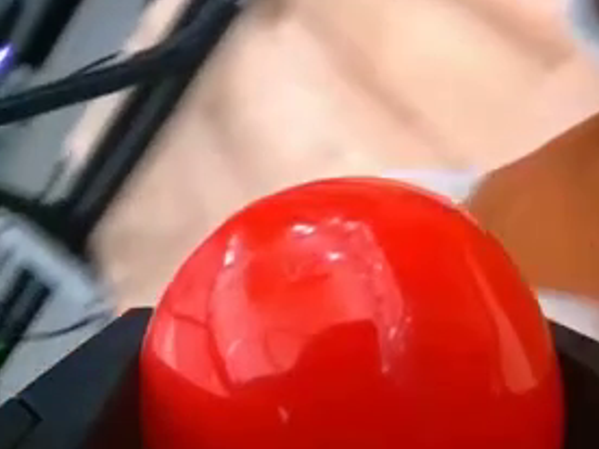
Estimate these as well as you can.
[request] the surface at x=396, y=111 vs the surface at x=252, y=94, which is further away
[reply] The surface at x=252, y=94
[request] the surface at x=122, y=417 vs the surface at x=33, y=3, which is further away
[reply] The surface at x=33, y=3
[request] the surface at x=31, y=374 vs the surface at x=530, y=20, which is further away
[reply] The surface at x=31, y=374
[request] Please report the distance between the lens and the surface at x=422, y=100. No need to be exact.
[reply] 47 cm
